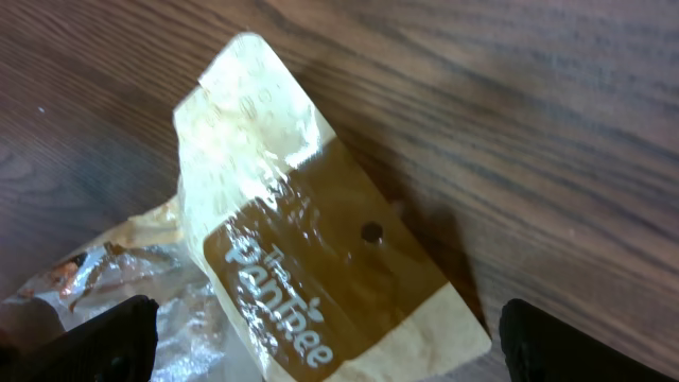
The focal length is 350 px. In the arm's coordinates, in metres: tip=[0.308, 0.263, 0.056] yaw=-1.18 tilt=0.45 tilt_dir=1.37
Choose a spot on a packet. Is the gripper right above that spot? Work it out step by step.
Packet: pixel (347, 311)
Spot straight below the gripper: (365, 276)
Error right in the picture ≈ -0.006 m
Error up in the picture ≈ -0.013 m
Picture right, in the arm's axes = (cos(yaw), sin(yaw)) = (cos(-1.18), sin(-1.18)) = (0.381, -0.925)
Picture up, in the arm's axes = (-sin(yaw), cos(yaw)) = (0.925, 0.381)
Move = error right × picture right + error up × picture up = -0.006 × (0.381, -0.925) + (-0.013) × (0.925, 0.381) = (-0.014, 0.001) m
New position = tip + move = (0.308, 0.263) + (-0.014, 0.001) = (0.294, 0.264) m
Length of the move = √((-0.014)² + 0.001²) = 0.014 m
Lined up (within 0.02 m)? 0.014 < 0.02, so yes
